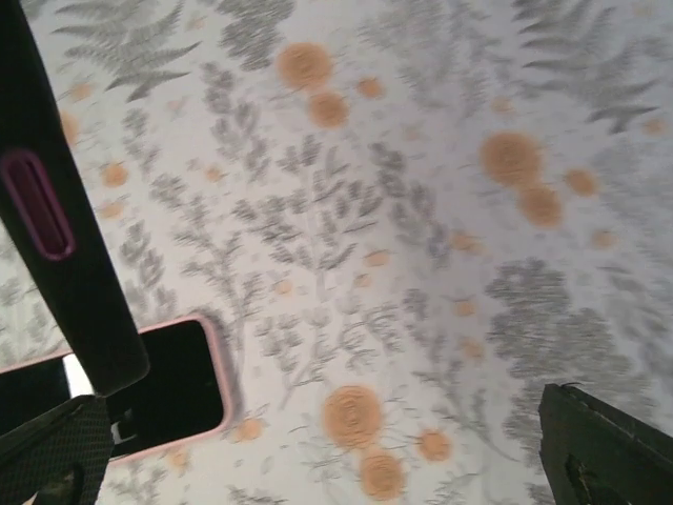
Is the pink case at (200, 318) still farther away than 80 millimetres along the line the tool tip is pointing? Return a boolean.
True
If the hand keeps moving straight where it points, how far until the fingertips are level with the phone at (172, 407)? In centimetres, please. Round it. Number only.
14
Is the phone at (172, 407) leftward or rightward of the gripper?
left
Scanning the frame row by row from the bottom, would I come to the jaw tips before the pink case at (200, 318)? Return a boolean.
True
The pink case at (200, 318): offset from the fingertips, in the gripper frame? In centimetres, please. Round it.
left: 8, then down: 9, then forward: 17
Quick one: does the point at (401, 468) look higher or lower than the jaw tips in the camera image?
Lower
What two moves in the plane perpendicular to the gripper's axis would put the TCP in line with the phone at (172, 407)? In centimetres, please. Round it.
left: 10, then down: 13
